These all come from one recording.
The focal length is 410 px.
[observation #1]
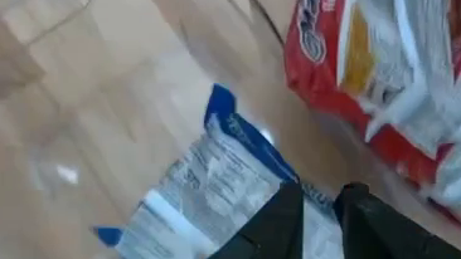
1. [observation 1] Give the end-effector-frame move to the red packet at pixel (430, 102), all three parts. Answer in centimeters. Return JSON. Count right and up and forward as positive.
{"right_cm": 5.0, "up_cm": 0.7, "forward_cm": 6.9}
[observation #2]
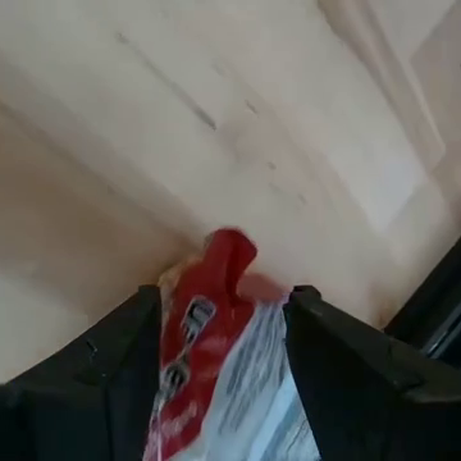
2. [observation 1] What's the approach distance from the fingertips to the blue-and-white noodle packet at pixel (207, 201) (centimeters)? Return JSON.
{"value_cm": 10.4}
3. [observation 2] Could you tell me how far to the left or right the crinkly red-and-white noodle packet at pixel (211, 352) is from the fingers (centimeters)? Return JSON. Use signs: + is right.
{"right_cm": -0.4}
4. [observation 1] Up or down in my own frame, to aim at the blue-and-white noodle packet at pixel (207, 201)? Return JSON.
{"value": "down"}
